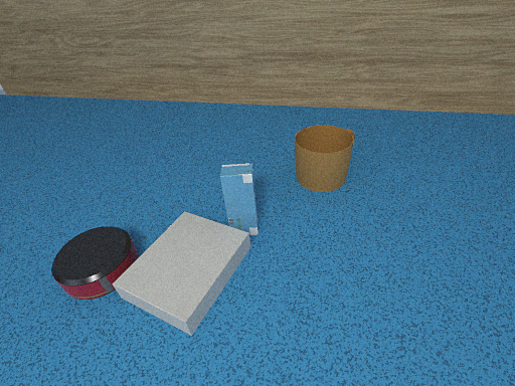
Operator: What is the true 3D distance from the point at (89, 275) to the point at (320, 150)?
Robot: about 36 centimeters
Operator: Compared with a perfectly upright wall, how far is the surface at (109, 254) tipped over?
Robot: about 90 degrees
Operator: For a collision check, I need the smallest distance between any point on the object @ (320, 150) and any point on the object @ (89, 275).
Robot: about 25 centimeters
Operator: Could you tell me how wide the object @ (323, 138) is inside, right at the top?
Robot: about 8 centimeters
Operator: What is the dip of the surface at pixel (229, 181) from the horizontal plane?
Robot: about 89 degrees
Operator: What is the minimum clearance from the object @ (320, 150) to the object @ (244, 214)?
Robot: about 10 centimeters
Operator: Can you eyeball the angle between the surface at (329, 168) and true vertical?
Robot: about 2 degrees
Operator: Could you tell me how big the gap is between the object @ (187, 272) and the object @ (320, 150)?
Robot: about 14 centimeters
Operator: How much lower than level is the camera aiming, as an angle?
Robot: about 39 degrees
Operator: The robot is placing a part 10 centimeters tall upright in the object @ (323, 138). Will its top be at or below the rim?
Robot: no
